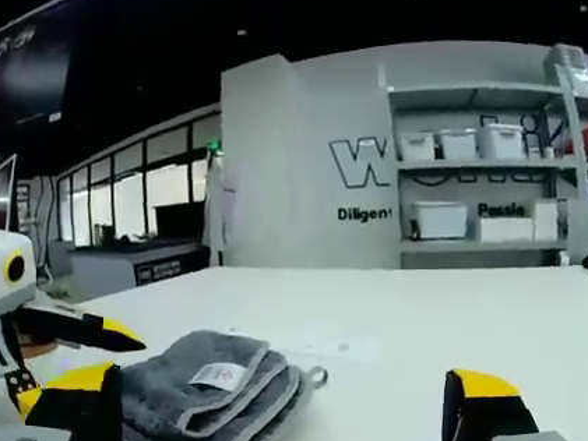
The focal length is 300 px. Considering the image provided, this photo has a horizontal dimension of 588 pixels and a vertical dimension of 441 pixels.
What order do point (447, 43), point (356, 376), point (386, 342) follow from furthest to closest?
1. point (447, 43)
2. point (386, 342)
3. point (356, 376)

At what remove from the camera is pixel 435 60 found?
2311 millimetres

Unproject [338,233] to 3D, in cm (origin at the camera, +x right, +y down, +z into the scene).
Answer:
(41.3, 12.1, 271.2)

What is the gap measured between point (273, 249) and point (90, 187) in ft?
15.264

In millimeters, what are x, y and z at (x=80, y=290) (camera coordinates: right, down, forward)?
(-2205, 704, 2423)

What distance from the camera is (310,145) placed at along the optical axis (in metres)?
2.771

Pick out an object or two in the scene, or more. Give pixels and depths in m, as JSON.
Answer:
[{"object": "towel", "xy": [211, 404], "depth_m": 0.185}, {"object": "white lettered wall", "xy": [365, 162], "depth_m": 2.605}]

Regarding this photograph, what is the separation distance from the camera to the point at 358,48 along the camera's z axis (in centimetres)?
258.5

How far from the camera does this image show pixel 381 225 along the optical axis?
2.564 metres

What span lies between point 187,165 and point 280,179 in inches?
73.29

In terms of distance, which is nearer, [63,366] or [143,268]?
[63,366]

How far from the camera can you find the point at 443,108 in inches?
87.80

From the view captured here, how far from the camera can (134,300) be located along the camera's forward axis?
69.5 centimetres

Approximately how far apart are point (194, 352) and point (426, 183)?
8.190 ft

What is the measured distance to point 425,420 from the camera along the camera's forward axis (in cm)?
21.4

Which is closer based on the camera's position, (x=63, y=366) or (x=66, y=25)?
(x=63, y=366)

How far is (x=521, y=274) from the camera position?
0.686m

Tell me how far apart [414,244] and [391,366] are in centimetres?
176.9
